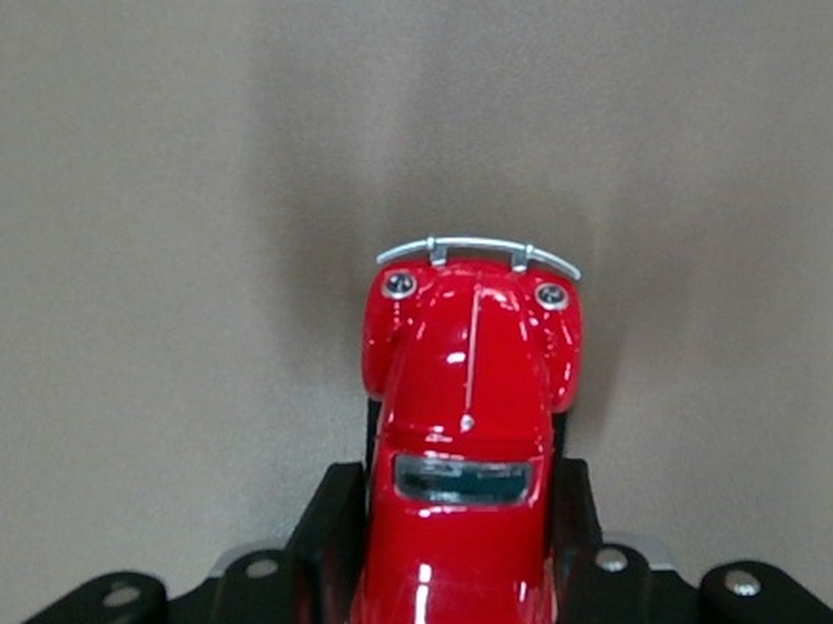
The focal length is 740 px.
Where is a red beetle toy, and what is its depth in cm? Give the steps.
Position in the image: (470, 337)
Endpoints: (370, 452), (552, 460)
Apparent size = √((552 − 370)² + (460 − 452)²) = 182 px
Actual size ≈ 3.4 cm
Depth = focal length × actual size / apparent size = 740 × 3.4 / 182 = 13.8 cm
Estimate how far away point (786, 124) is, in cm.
16.0
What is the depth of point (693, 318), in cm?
16.7
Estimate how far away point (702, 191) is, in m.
0.162
